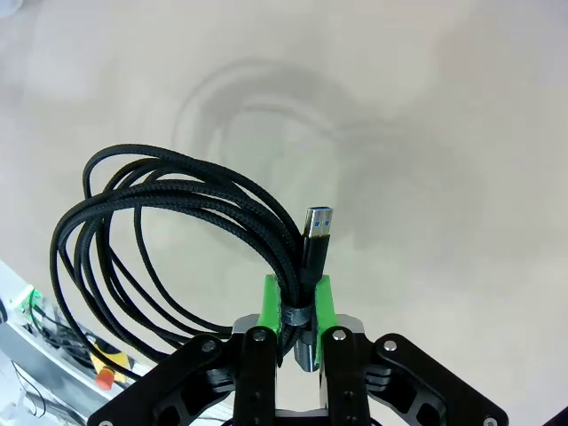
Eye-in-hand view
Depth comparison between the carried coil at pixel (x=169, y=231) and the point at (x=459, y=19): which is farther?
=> The carried coil at pixel (x=169, y=231)
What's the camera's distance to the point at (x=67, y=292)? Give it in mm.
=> Approximately 328 millimeters
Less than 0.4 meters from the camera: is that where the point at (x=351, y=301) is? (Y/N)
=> Y
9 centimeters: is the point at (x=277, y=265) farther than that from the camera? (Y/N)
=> Y
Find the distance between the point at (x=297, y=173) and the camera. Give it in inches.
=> Approximately 8 inches
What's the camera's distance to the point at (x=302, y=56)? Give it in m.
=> Approximately 0.18 meters
